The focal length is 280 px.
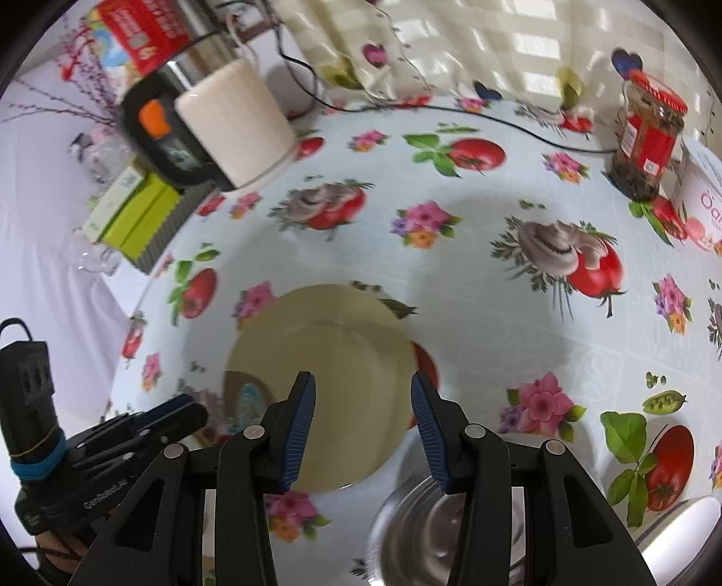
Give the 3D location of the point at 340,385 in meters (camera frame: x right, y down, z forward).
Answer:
(-0.013, 0.054, 0.184)

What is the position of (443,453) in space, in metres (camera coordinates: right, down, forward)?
(0.025, 0.044, 0.072)

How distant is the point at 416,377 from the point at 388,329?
67 millimetres

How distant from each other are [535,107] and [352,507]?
1.619 feet

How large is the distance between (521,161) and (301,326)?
0.272m

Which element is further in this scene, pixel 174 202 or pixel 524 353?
pixel 174 202

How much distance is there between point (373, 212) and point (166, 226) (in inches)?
14.11

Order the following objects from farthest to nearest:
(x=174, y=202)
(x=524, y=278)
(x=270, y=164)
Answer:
(x=174, y=202), (x=270, y=164), (x=524, y=278)

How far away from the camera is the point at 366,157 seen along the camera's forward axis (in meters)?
0.298

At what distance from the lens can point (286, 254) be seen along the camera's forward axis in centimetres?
26.2

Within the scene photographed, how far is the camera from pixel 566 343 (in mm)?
148

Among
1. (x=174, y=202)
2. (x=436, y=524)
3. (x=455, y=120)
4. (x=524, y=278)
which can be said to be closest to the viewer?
(x=436, y=524)

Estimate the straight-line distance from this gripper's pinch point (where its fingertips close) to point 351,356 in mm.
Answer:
59

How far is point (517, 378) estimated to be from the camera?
152mm

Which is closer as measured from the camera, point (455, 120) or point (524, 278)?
point (524, 278)

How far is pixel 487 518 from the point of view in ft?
0.141

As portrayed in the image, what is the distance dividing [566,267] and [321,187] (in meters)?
0.262

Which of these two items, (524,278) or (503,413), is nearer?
(503,413)

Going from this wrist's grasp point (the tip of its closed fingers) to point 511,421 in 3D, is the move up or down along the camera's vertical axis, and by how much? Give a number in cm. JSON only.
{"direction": "down", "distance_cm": 3.4}

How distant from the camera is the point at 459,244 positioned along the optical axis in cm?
20.7

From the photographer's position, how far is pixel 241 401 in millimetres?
190

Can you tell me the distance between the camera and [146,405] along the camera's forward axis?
0.815ft

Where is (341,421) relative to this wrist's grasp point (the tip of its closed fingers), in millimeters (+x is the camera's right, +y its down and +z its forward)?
(-13, 39, 42)

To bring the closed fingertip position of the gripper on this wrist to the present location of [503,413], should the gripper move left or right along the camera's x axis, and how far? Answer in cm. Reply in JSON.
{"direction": "right", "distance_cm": 8.8}

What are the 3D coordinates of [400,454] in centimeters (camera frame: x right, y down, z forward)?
(2.5, 9.3, 15.6)

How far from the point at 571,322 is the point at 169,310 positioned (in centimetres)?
42.1

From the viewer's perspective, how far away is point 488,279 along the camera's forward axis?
18.7 centimetres
